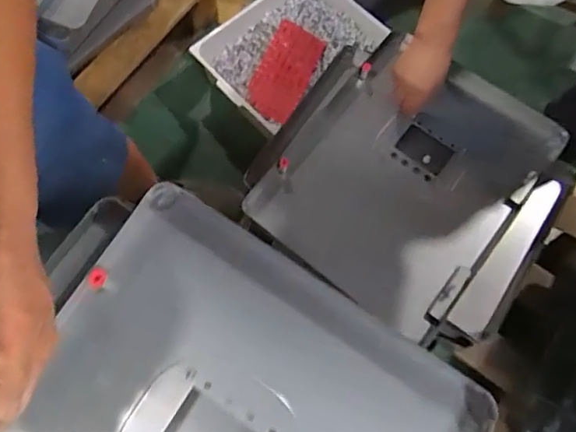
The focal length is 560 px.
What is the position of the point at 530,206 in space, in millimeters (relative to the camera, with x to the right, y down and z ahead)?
(392, -21, 991)

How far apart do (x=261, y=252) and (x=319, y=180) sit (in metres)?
0.453

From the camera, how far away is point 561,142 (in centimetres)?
101.0

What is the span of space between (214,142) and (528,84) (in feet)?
2.401

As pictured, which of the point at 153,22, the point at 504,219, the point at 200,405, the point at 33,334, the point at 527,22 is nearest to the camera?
the point at 33,334

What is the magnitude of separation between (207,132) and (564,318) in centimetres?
78.1

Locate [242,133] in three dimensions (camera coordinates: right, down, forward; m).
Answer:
(-0.106, -0.189, 1.263)

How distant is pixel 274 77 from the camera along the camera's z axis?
3.961 ft

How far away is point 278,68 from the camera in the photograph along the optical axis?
1.204 meters

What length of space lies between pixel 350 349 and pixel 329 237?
1.422 ft

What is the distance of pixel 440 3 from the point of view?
899 millimetres

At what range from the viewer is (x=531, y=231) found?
3.208 feet

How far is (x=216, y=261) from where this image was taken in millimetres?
538

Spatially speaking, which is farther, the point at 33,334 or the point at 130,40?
the point at 130,40

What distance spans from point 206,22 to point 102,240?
0.877 metres

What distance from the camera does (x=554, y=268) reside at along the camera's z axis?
113.8 cm

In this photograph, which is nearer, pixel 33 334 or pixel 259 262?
pixel 33 334

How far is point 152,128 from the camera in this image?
124.5 cm

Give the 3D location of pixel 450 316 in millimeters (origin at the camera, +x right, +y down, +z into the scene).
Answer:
(241, 148, 920)

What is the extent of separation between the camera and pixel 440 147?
1008 mm

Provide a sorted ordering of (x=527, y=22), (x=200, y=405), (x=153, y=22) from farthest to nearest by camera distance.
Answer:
1. (x=527, y=22)
2. (x=153, y=22)
3. (x=200, y=405)

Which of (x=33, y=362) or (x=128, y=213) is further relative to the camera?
(x=128, y=213)

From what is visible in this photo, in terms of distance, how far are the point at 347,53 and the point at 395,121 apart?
7.36 inches
